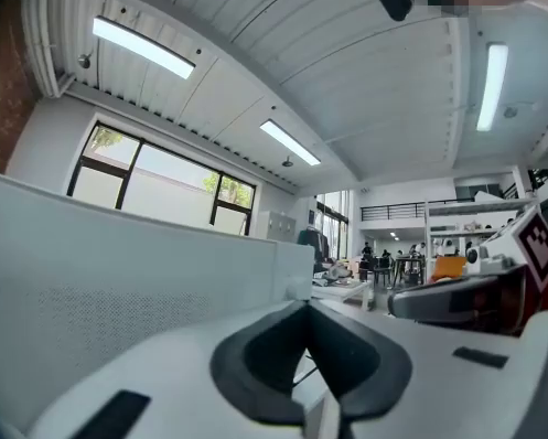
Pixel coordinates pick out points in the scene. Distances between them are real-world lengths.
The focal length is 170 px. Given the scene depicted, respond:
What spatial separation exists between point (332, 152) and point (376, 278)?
3.412 meters

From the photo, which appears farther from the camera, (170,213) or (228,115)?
(170,213)

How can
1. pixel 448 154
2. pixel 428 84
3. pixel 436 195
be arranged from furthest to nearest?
pixel 436 195 > pixel 448 154 > pixel 428 84

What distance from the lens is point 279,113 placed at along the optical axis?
214.0cm

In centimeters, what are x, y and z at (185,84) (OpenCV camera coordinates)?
(-120.5, -171.2, 173.3)

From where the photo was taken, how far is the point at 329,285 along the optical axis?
1.282m

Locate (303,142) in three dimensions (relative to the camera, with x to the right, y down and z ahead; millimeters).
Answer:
(493, -1360, 2745)

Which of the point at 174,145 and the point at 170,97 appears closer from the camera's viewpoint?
the point at 170,97

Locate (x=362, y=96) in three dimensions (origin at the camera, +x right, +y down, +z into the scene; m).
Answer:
(1.010, -1.520, 1.560)

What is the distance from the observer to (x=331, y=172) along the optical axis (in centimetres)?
367.6

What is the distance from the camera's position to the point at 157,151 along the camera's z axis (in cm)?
265.3

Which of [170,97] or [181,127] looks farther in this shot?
[181,127]

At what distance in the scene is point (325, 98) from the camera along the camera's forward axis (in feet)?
5.694

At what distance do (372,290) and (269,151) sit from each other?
11.129 feet

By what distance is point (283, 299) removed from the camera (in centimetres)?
21.8

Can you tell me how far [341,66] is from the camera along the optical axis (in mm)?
1270

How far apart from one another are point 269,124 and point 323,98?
75.4cm

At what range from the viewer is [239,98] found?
1.963 m

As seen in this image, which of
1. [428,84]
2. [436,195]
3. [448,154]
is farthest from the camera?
[436,195]

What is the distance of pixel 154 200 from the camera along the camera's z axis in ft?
8.669

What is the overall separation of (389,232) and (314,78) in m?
5.206

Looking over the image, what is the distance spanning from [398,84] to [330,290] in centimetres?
228.6

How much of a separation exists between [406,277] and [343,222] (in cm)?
267.9
